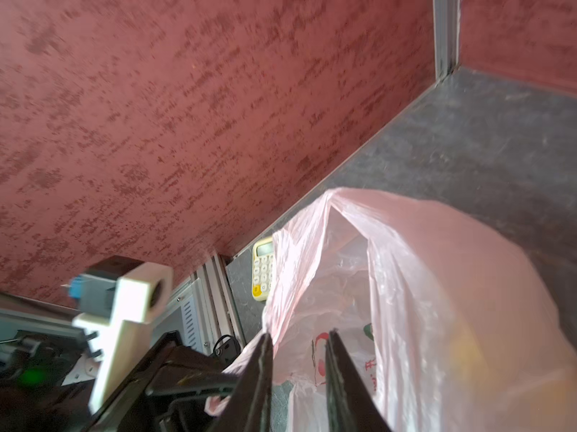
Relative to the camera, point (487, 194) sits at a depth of 39 cm.
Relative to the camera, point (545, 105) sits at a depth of 42 cm.
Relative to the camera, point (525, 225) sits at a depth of 35 cm.
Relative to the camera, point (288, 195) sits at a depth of 63 cm.
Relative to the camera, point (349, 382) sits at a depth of 7 cm.
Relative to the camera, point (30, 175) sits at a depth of 38 cm.
